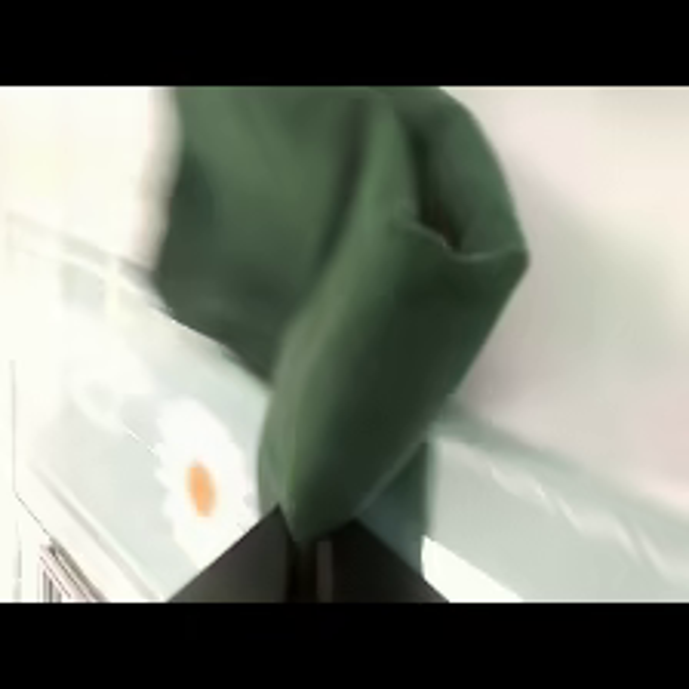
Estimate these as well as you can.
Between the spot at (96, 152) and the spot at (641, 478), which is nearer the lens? The spot at (641, 478).
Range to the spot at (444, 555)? 33.2 cm.
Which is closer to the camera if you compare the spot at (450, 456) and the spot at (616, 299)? The spot at (616, 299).
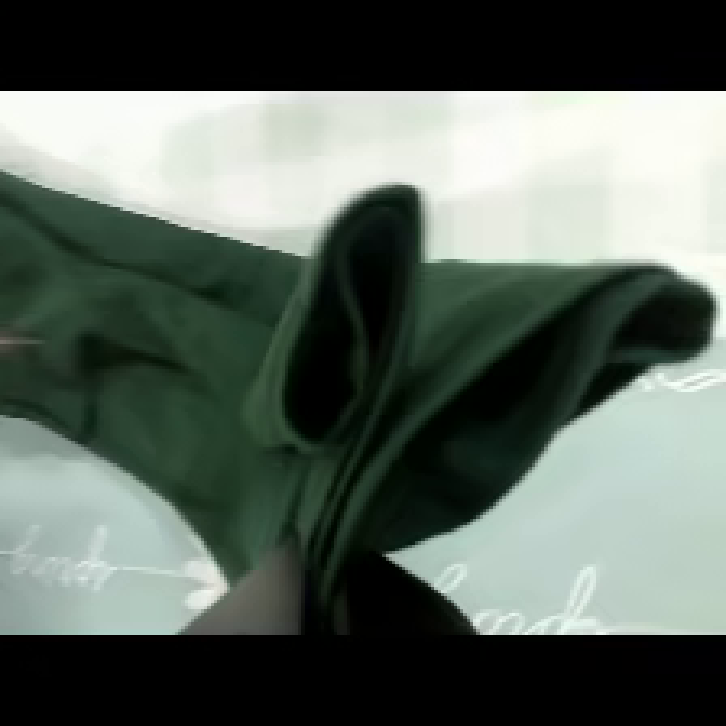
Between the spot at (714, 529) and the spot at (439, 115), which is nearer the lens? The spot at (714, 529).
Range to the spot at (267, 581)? 15.3 cm.
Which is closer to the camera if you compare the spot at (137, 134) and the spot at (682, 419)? The spot at (682, 419).
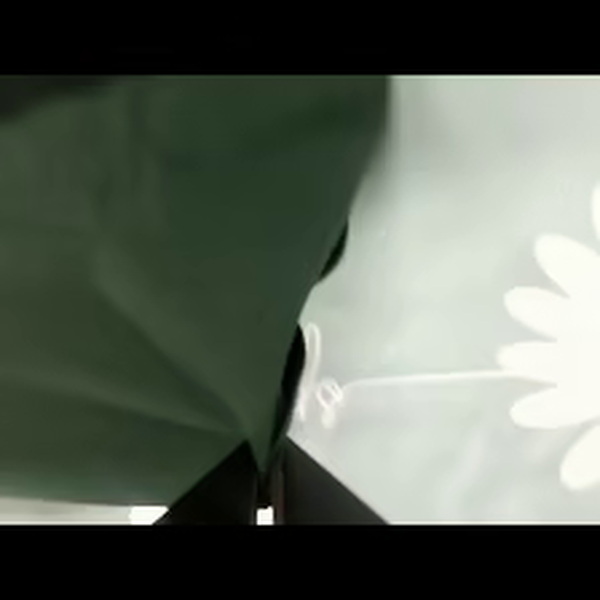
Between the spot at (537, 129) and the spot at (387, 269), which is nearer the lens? The spot at (537, 129).
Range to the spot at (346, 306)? 25.7 cm.
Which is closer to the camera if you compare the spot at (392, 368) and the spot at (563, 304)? The spot at (563, 304).
